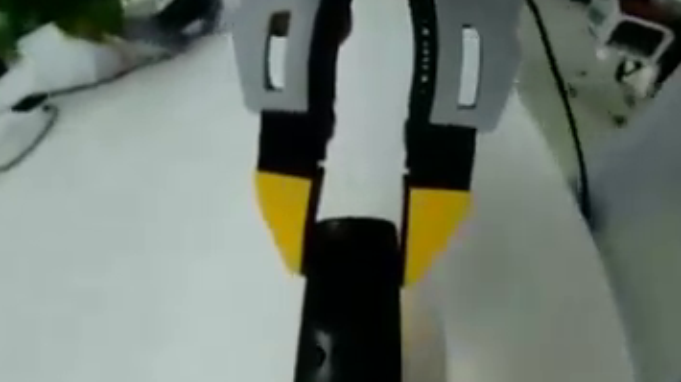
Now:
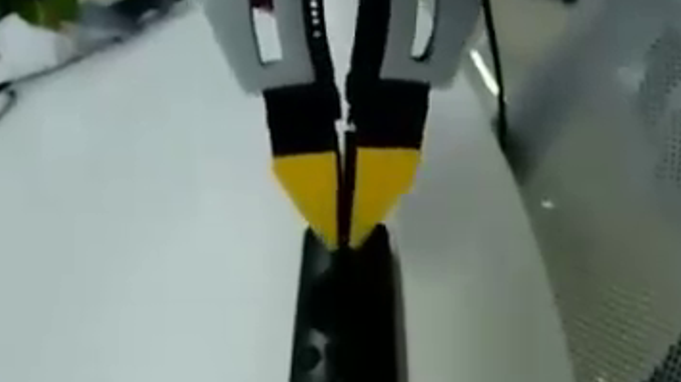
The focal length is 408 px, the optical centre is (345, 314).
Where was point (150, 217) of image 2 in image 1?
[275, 281]
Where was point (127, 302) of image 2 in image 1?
[274, 372]
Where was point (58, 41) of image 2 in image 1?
[100, 54]
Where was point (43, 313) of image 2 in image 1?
[171, 379]
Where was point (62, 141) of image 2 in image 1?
[134, 175]
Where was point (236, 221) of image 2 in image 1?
hidden
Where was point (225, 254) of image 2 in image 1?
hidden
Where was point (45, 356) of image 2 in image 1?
out of view
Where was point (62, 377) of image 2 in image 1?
out of view
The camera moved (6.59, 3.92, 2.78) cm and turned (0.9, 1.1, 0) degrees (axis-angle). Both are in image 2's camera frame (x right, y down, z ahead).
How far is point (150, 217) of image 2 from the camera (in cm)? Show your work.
Same point in image 1: (275, 281)
Lens distortion: too large to triangulate
Depth ≈ 20.9 cm
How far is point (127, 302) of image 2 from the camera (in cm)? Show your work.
Same point in image 1: (274, 372)
Lens distortion: too large to triangulate
Depth ≈ 17.9 cm
